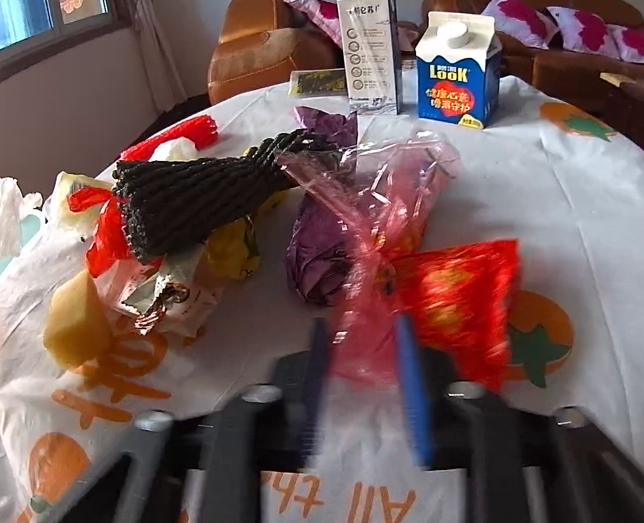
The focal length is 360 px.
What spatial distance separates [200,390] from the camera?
0.15m

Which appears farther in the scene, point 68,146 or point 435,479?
point 68,146

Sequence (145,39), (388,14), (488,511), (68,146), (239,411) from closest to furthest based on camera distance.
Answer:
(488,511) < (239,411) < (388,14) < (68,146) < (145,39)

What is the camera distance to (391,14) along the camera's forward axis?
0.941 ft

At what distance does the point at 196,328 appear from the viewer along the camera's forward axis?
176 millimetres

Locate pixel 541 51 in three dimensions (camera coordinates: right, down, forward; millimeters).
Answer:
(1192, -1156, 1458)

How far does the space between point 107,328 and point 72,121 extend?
193.6cm

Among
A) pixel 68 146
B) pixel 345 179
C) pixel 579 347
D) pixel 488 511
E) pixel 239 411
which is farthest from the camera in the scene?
pixel 68 146

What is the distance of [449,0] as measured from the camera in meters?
1.81

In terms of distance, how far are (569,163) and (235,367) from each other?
287 millimetres

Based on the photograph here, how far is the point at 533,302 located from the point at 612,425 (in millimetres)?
75

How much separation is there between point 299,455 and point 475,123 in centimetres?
33.5

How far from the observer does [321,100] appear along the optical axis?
0.41 metres

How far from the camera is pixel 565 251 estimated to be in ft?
0.56

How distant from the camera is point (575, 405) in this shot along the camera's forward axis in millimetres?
108

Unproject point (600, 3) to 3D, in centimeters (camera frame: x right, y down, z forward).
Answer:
(208.6, -195.8, 156.1)

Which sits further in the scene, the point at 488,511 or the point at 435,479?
the point at 435,479

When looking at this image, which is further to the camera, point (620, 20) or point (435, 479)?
point (620, 20)

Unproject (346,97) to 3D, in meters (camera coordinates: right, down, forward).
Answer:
(0.027, -0.201, 0.410)

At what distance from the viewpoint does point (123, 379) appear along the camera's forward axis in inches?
6.13

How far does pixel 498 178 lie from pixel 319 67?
46.86 inches

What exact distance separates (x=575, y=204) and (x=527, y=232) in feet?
0.17

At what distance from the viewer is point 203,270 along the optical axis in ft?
0.63
